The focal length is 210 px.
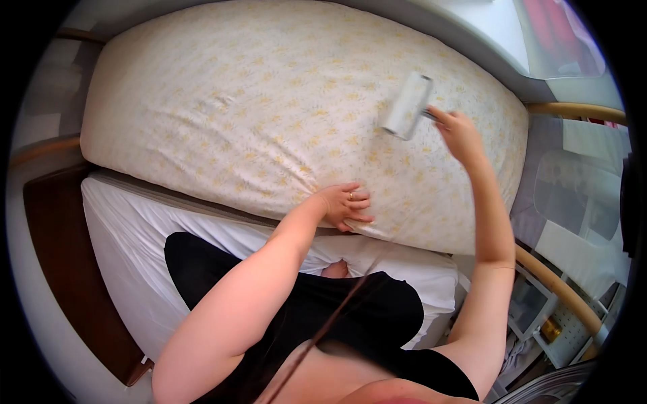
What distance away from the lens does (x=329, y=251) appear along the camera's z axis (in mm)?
658

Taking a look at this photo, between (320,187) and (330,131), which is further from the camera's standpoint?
(320,187)

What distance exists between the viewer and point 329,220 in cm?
53.3

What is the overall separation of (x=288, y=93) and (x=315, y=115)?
0.088 meters

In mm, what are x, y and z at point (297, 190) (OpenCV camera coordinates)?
(-56, -44, 522)

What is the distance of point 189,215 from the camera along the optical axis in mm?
591

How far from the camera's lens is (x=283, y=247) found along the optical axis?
29.5 centimetres

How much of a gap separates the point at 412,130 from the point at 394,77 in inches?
6.37

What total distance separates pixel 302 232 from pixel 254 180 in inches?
9.26

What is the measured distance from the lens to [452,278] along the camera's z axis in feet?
2.187

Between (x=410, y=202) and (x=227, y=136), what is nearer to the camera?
(x=227, y=136)

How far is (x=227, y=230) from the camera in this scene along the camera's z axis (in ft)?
1.960

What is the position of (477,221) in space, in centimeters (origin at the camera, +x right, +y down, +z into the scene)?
(30.3, 2.7, 31.2)

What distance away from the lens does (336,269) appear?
708mm

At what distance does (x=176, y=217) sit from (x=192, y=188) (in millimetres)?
173

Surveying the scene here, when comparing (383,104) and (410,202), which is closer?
(383,104)

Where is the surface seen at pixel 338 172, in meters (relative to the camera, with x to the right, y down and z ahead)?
(0.045, -0.087, 0.505)

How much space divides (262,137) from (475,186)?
1.572 ft

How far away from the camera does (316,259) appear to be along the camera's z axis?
25.80 inches

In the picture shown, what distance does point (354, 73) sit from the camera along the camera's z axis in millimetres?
418

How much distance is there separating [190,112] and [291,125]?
297 millimetres
